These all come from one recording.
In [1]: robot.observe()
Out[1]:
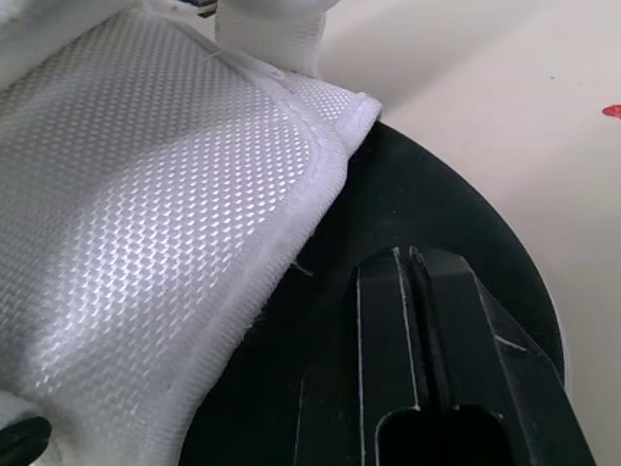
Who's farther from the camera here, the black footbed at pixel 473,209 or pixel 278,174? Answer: That would be the black footbed at pixel 473,209.
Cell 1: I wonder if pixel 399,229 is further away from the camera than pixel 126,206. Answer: yes
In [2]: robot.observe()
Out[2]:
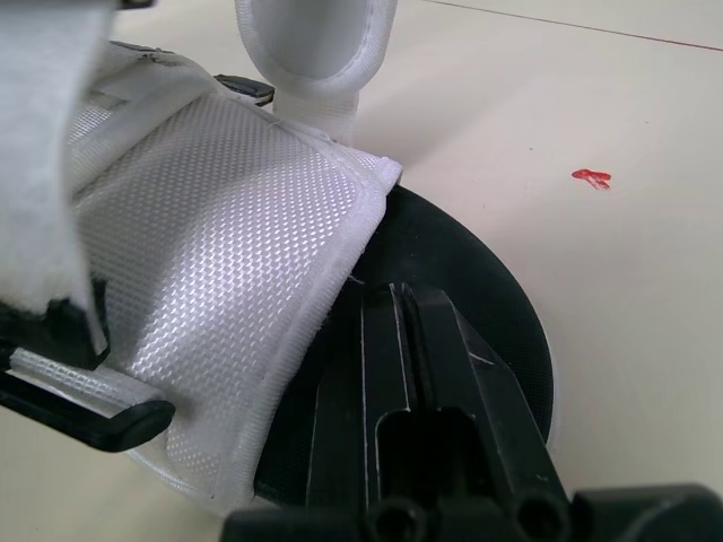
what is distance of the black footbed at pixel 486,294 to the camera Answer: Around 10.6 centimeters.
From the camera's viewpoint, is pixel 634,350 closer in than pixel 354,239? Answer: no
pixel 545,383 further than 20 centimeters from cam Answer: no
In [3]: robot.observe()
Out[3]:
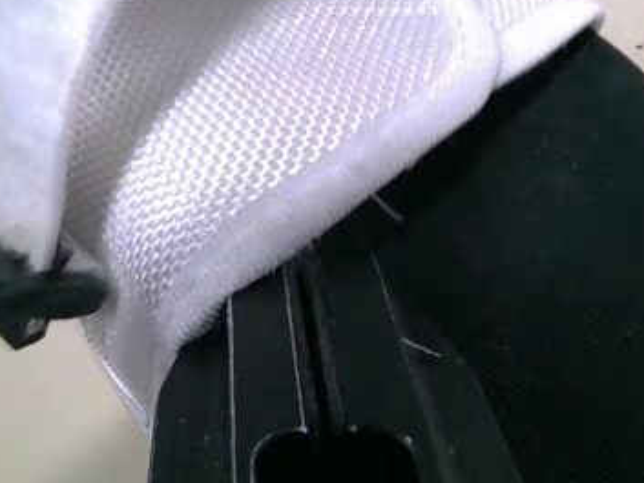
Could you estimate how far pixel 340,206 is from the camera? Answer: I'd say 8.1 centimeters.
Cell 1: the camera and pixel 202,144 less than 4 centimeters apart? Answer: no
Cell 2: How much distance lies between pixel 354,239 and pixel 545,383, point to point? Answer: About 5.3 centimeters.
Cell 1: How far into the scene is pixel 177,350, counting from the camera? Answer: It's roughly 7.5 centimeters from the lens.
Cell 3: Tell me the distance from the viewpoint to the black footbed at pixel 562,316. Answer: The black footbed at pixel 562,316 sits about 9.8 centimeters away.
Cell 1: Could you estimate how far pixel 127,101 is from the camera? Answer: It's 9.5 centimeters away.
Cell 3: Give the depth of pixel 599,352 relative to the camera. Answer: It's 9.5 centimeters away.
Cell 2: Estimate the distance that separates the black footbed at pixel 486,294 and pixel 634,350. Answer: 4.1 centimeters
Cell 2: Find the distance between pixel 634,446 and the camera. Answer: That's 9.6 centimeters.
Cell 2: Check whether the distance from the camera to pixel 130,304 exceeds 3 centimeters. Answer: yes
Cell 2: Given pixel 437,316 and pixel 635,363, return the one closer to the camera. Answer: Looks like pixel 437,316.
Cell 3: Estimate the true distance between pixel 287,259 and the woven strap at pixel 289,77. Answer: Straight line: 2.3 centimeters.
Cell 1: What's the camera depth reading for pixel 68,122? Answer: Close to 8.9 centimeters.
